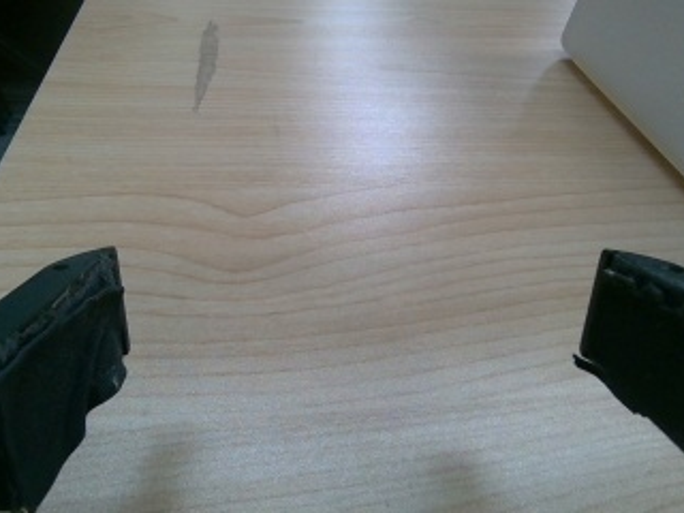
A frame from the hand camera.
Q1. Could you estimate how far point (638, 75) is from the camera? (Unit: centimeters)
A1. About 22.5 centimeters.

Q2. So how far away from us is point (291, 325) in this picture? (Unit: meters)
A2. About 0.137 meters.

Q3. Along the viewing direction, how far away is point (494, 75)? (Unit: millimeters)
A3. About 258 millimeters.

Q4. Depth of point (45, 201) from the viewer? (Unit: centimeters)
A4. About 15.5 centimeters.

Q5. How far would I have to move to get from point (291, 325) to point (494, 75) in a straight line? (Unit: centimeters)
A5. About 19.6 centimeters.

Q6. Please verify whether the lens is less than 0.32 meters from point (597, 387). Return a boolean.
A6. True

